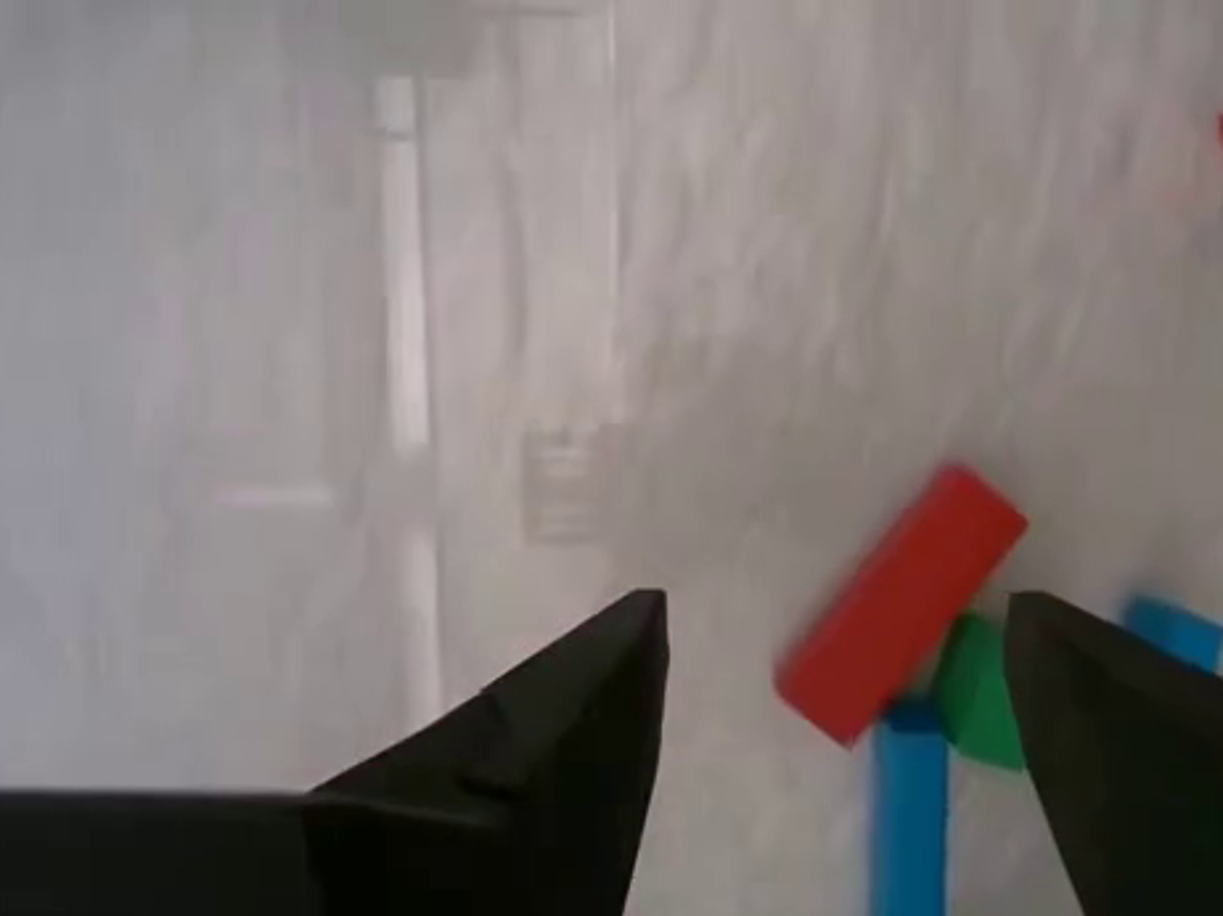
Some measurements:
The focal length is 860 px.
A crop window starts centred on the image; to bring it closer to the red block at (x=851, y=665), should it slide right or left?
Right
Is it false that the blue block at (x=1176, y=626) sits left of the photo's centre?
Yes
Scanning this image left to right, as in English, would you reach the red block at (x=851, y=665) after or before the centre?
After
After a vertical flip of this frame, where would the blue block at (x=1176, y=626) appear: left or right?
Right
